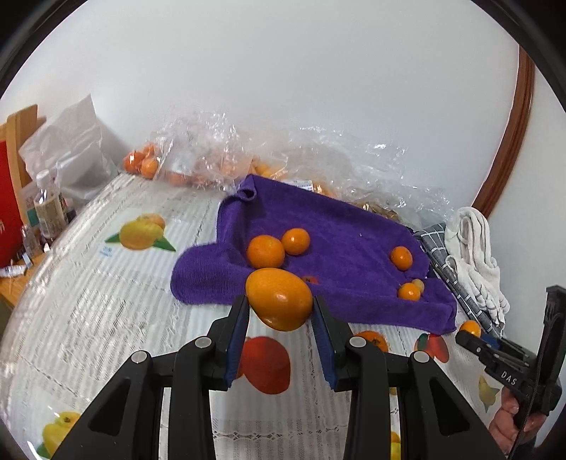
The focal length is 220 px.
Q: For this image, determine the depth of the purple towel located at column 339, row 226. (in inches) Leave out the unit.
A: 14.2
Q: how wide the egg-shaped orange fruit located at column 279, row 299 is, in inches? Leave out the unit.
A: 1.2
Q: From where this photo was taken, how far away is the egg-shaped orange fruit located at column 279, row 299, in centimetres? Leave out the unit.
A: 10.7
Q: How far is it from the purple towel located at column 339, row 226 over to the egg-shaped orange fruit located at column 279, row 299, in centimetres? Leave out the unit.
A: 27.9
